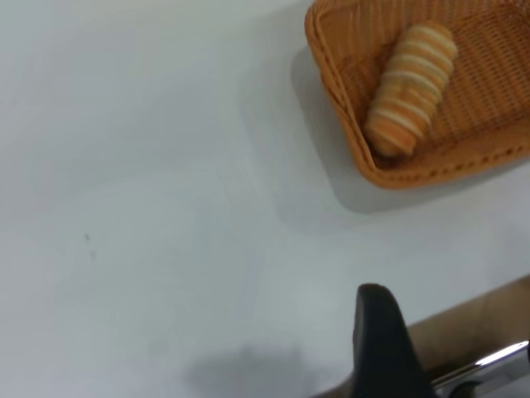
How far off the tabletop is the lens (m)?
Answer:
0.515
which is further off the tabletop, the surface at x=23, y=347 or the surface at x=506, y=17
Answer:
surface at x=506, y=17
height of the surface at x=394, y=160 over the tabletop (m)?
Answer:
0.030
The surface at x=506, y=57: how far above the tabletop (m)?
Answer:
0.028
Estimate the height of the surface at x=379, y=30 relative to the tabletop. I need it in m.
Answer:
0.046
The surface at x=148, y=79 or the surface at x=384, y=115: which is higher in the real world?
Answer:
surface at x=384, y=115
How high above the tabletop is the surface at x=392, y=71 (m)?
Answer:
0.059
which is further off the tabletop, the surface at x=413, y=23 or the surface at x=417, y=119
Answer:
surface at x=417, y=119
